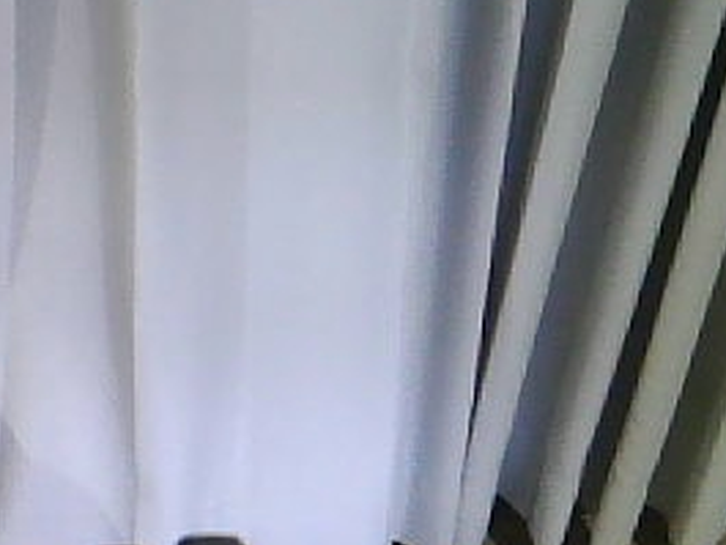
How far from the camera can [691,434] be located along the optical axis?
1.48 metres

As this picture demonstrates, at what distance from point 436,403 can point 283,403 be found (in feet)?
0.79

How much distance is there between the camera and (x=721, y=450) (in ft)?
4.78

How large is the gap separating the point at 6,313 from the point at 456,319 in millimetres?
433

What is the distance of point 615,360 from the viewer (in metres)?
1.37

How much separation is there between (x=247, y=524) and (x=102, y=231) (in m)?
0.31

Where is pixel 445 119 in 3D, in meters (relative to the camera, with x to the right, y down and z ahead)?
(0.067, -0.127, 1.158)

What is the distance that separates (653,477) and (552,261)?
1.221ft

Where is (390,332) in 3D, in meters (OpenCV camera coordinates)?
(0.022, 0.051, 1.148)

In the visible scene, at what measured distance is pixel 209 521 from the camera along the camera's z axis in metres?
1.18

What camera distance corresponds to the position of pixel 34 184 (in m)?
1.06

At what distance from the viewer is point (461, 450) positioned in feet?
4.56

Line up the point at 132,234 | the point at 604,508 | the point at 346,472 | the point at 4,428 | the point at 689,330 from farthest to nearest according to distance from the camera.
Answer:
the point at 604,508 > the point at 689,330 > the point at 346,472 > the point at 4,428 > the point at 132,234

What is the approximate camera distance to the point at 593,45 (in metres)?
1.19

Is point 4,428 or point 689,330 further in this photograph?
point 689,330

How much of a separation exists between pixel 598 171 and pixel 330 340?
0.32 meters

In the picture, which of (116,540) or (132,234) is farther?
(116,540)

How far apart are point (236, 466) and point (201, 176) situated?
0.900 feet

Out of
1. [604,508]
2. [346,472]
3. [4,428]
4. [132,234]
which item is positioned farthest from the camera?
[604,508]

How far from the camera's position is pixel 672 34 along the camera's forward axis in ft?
3.95

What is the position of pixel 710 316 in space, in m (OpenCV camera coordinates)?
(0.339, 0.044, 1.422)

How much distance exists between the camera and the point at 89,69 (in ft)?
3.33

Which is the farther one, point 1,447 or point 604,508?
point 604,508
